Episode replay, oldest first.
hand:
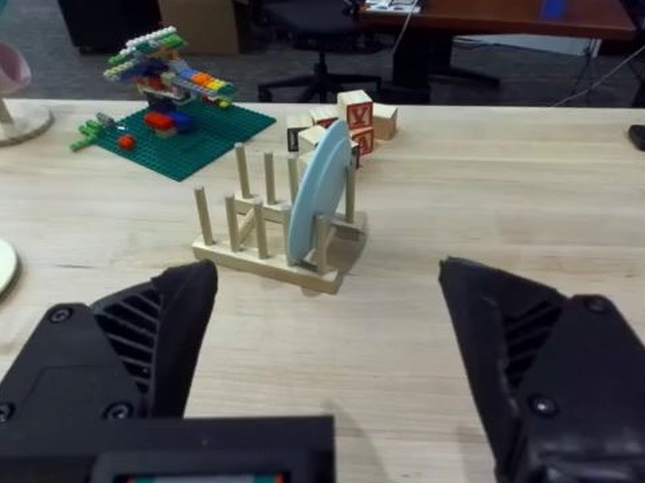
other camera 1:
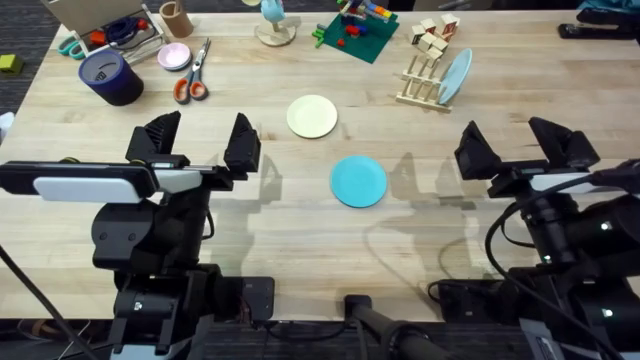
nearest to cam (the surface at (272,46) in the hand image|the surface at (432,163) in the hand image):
the surface at (432,163) in the hand image
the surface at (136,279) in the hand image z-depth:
40 cm
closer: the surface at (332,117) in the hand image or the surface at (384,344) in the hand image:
the surface at (384,344) in the hand image
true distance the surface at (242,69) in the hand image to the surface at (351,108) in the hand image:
264 cm
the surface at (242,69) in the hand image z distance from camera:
293 cm
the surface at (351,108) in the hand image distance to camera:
51 cm
